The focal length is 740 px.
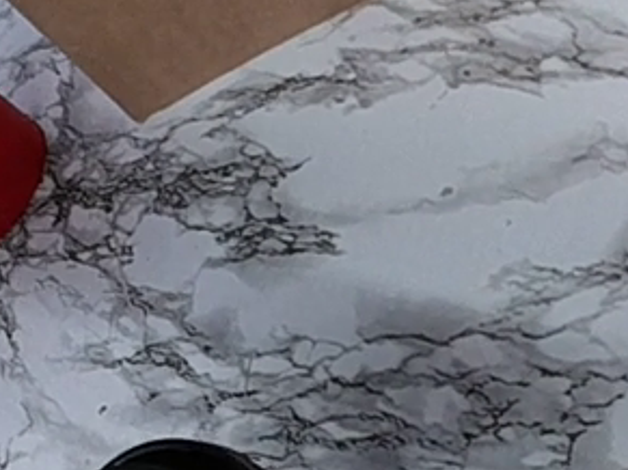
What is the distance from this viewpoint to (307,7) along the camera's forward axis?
0.407 m

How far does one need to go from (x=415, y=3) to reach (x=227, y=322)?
0.199m

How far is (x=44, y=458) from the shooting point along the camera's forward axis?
1.198ft

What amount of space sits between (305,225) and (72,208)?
16.3 cm

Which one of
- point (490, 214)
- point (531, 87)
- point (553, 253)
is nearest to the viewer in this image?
point (553, 253)

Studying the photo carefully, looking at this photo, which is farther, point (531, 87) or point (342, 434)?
point (531, 87)

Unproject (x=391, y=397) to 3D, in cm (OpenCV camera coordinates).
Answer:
(3.2, 6.7, 30.2)

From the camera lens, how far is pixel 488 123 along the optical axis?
343 millimetres

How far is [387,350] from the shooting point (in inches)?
12.31

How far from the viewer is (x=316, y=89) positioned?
39.6cm

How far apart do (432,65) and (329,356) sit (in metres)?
0.157

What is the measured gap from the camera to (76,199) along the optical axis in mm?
438

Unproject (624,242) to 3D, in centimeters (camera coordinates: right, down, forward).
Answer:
(12.8, 0.1, 29.0)

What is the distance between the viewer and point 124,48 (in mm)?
392

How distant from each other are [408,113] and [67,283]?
21.1cm

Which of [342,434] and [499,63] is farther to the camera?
[499,63]

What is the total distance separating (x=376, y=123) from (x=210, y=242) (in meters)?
0.102

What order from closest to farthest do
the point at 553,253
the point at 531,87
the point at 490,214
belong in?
the point at 553,253, the point at 490,214, the point at 531,87

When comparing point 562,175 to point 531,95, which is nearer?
point 562,175

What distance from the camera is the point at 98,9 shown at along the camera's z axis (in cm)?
36.7

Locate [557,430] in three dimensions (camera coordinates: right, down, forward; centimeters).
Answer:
(9.3, 7.4, 26.8)

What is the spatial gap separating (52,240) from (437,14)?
0.255 meters

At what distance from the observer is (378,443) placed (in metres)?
0.296
